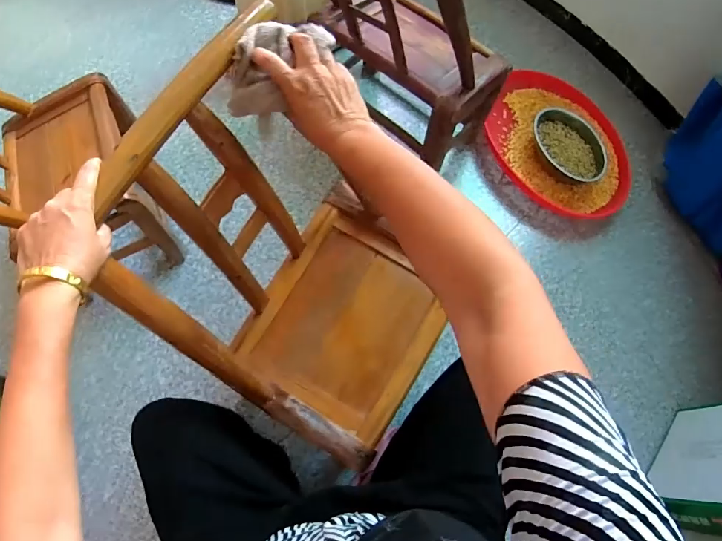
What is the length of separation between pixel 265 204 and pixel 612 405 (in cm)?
90.6

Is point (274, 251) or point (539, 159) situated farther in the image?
point (539, 159)

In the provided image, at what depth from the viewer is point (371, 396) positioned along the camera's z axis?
615 millimetres

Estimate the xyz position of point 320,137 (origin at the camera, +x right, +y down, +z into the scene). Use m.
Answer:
(-0.034, -0.128, 0.430)

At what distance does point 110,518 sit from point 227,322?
1.644 feet

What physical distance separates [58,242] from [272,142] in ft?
2.742

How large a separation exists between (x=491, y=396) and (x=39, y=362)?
0.974ft

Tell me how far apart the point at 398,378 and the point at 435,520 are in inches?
8.98

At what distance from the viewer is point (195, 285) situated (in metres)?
0.930

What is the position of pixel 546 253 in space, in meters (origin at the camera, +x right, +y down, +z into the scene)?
(0.456, -0.052, 1.045)

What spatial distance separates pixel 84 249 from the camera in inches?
12.07

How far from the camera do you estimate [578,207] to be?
109.8 centimetres

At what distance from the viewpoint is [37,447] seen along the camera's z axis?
0.216 meters

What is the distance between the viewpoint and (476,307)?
31.0 centimetres

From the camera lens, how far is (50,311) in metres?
0.267

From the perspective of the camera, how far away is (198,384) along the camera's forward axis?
0.863 m

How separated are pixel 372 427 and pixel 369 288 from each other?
0.197 m

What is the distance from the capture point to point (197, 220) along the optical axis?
1.477 feet

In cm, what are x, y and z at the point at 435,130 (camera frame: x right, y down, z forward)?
(15.1, -26.1, 82.5)
